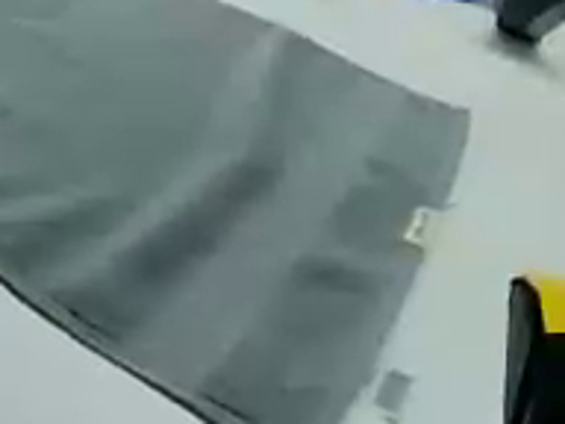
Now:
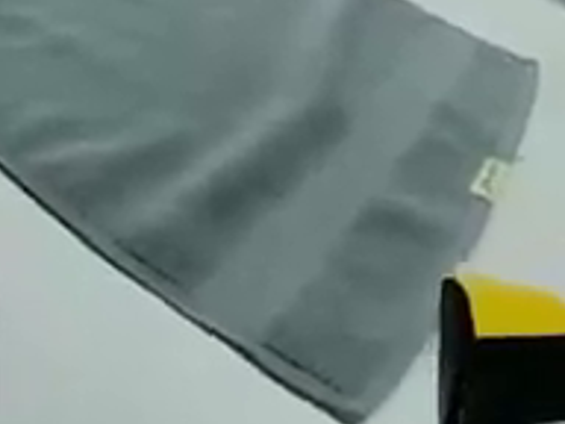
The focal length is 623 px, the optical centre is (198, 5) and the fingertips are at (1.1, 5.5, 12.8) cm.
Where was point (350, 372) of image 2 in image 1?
[288, 419]
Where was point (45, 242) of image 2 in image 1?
out of view
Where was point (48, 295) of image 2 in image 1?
out of view
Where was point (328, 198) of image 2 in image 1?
[260, 252]
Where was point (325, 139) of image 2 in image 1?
[256, 195]
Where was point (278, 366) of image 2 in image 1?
[216, 414]
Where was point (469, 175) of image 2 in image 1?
[401, 224]
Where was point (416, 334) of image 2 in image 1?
[350, 382]
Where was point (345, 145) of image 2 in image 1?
[277, 200]
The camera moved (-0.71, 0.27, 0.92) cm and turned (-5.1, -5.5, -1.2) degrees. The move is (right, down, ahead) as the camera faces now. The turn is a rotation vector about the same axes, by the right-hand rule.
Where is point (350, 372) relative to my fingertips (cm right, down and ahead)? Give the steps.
Match in image 1: (288, 419)
Lens distortion: too large to triangulate
Depth ~ 22.1 cm
Right of the camera ~ 6.3 cm
Down from the camera ~ 15.3 cm
From the fingertips = (right, down, depth) - fingertips = (6.3, 15.3, 22.1) - (1.1, 5.5, 12.8) = (5.2, 9.8, 9.3) cm
Between the fingers? no
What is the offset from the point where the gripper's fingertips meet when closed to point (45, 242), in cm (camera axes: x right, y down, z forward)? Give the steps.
Match in image 1: out of view, so can't triangulate
Depth ~ 26.1 cm
Right of the camera ~ -6.9 cm
Down from the camera ~ 10.8 cm
From the fingertips = (right, down, depth) - fingertips = (-6.9, 10.8, 26.1) - (1.1, 5.5, 12.8) = (-8.0, 5.3, 13.3) cm
Between the fingers? no
